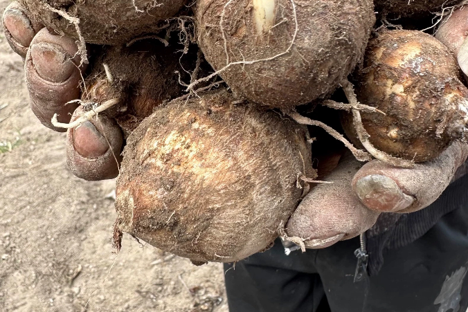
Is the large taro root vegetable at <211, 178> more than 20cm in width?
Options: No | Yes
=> No
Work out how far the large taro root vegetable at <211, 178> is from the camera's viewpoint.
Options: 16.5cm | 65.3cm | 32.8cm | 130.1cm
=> 32.8cm
